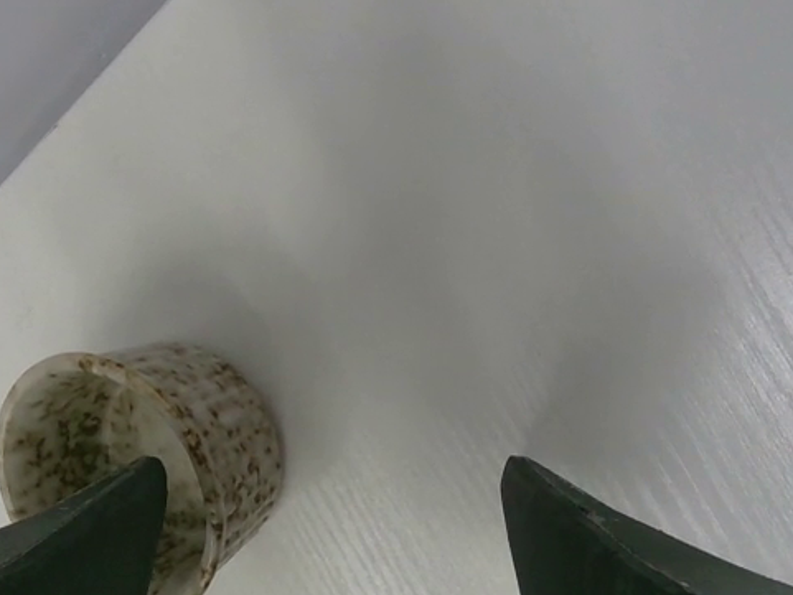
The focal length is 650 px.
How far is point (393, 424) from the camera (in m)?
0.17
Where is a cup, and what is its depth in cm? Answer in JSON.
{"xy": [81, 416], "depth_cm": 18.2}
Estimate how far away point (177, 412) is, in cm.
14.4
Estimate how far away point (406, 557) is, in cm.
17.4
